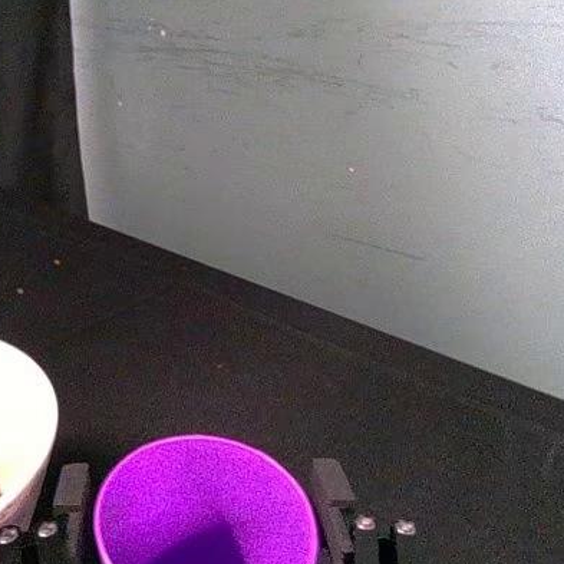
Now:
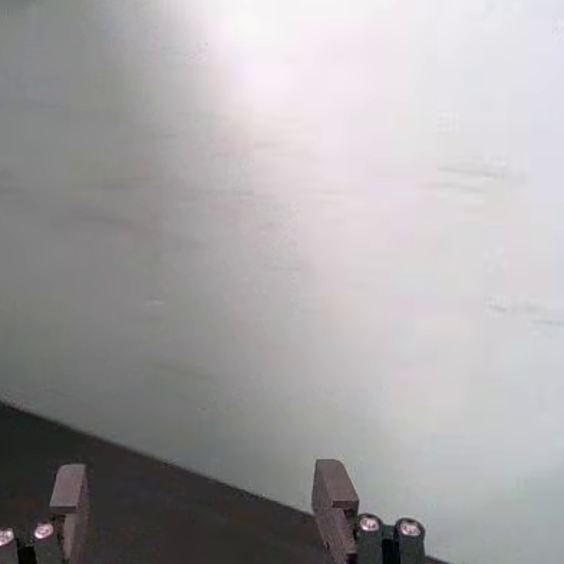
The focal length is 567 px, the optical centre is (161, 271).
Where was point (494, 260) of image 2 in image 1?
out of view
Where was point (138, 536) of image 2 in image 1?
[325, 389]
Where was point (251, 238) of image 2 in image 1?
[478, 82]
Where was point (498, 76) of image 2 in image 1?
out of view
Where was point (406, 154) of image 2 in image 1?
out of view
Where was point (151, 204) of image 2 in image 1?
[349, 50]
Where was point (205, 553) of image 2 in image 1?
[406, 415]
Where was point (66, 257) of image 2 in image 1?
[250, 121]
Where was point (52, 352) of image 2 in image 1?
[233, 225]
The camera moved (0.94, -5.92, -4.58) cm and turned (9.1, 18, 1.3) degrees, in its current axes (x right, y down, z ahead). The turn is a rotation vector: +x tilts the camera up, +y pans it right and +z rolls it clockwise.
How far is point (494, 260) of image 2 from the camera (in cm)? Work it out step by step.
Same point in image 1: out of view, so can't triangulate
Depth ≈ 62.8 cm
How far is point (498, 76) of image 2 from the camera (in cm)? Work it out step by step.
Same point in image 1: out of view, so can't triangulate
Depth ≈ 59.3 cm
